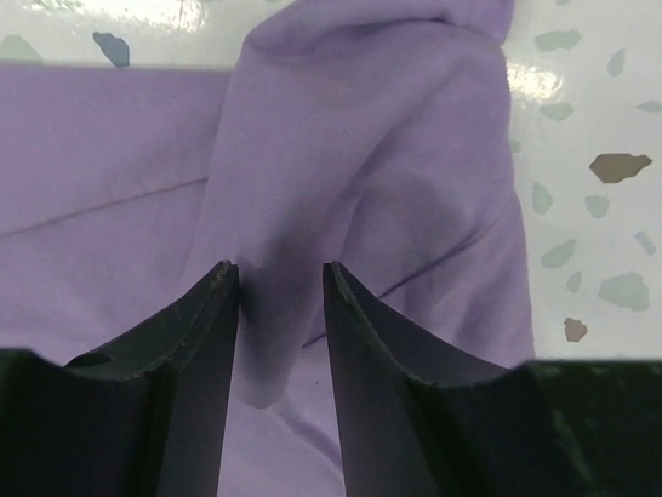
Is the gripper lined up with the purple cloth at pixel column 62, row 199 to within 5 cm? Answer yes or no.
No
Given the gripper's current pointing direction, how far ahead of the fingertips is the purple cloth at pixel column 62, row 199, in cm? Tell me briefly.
I'd say 4.4 cm.
